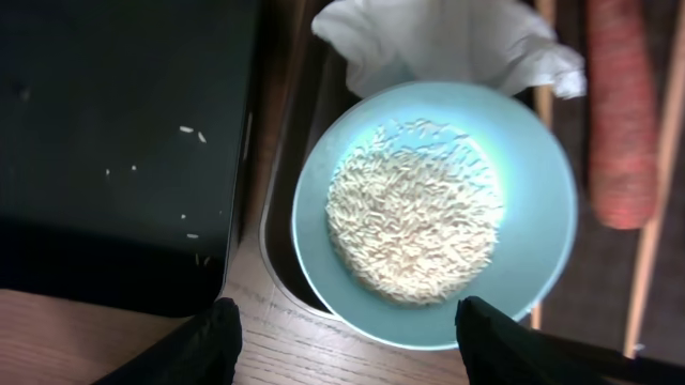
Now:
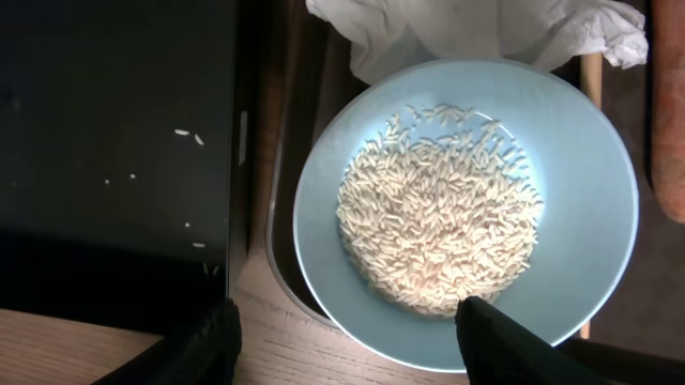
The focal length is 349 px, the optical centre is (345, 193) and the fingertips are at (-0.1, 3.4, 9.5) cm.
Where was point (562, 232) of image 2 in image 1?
[520, 232]
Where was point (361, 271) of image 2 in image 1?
[345, 261]
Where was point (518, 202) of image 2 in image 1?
[482, 206]
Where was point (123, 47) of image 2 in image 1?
[138, 49]
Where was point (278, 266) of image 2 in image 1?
[270, 258]
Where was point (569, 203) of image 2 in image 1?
[525, 209]
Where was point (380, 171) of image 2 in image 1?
[366, 174]
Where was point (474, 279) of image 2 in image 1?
[444, 271]
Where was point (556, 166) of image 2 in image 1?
[514, 177]
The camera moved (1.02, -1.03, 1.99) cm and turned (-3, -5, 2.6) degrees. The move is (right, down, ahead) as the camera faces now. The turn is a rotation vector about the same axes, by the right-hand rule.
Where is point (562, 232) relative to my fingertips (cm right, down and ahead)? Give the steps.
Match in image 1: (520, 232)
Lens distortion: small
With the camera's turn undone = (520, 232) rotated by (3, 5, -2.6) degrees = (560, 206)
Disparity in y = 206 - 232 = -26 px
Pixels from centre = 206 - 193 = 13 px
Depth = (focal length * move down - pixels from centre * move ahead) / disparity = (349 * (-1.03) - 13 * 1.99) / (-26) = (-359.47 - 25.87) / (-26) = -385.34 / (-26) = 14.8 cm
Right of the camera = (x - centre x) * depth / focal length = (562 - 345) * 14.8 / 349 = 9.2 cm
Down from the camera = (y - centre y) * depth / focal length = (232 - 193) * 14.8 / 349 = 1.7 cm
Offset = (right, down, depth) - fingertips = (9.2, 1.7, 14.8) - (-0.1, 3.4, 9.5) = (9.3, -1.7, 5.3) cm
Between the fingers? no
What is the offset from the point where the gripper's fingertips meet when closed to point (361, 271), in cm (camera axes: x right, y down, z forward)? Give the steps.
Match in image 1: (345, 261)
Lens distortion: small
With the camera's turn undone = (345, 261) rotated by (3, 5, -2.6) degrees = (378, 242)
Disparity in y = 242 - 271 = -29 px
Pixels from centre = 242 - 193 = 49 px
Depth = (focal length * move down - pixels from centre * move ahead) / disparity = (349 * (-1.03) - 49 * 1.99) / (-29) = (-359.47 - 97.51) / (-29) = -456.98 / (-29) = 15.8 cm
Right of the camera = (x - centre x) * depth / focal length = (361 - 345) * 15.8 / 349 = 0.7 cm
Down from the camera = (y - centre y) * depth / focal length = (271 - 193) * 15.8 / 349 = 3.5 cm
Offset = (right, down, depth) - fingertips = (0.7, 3.5, 15.8) - (-0.1, 3.4, 9.5) = (0.8, 0.1, 6.3) cm
Between the fingers? no
